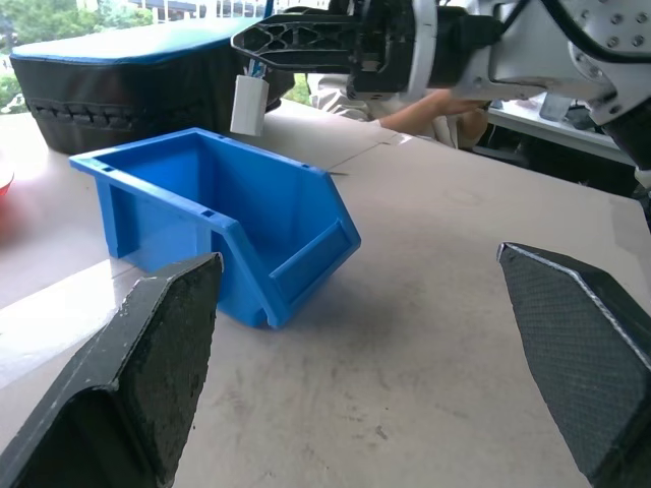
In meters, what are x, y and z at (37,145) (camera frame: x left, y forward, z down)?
(0.365, 0.501, -0.126)

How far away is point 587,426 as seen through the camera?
6.7cm

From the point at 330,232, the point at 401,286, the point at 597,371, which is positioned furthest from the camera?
the point at 401,286

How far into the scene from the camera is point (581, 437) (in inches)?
2.71

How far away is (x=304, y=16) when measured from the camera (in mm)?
211

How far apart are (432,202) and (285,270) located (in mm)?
306

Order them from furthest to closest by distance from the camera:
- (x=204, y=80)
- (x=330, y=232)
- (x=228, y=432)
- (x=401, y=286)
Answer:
(x=204, y=80), (x=401, y=286), (x=330, y=232), (x=228, y=432)

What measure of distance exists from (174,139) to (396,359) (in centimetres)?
23.7

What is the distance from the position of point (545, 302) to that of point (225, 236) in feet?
0.537

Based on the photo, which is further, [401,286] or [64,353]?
[401,286]

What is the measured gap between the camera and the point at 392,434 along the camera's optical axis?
223mm

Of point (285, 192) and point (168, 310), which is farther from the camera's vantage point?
point (285, 192)

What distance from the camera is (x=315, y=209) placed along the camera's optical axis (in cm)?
29.8

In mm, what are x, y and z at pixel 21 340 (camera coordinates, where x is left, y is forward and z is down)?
(181, 237, 56)

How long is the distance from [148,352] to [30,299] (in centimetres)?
26.6

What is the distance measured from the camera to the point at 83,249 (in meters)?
0.320

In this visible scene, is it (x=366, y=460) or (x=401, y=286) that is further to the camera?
(x=401, y=286)

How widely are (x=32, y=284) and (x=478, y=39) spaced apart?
12.98 inches

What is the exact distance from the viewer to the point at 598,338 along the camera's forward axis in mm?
65

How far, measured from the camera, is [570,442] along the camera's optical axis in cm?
7.2

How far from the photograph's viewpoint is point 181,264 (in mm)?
88

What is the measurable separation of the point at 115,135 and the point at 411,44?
32.7cm

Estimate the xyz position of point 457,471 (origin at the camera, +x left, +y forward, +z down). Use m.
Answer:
(-0.069, 0.210, 0.119)
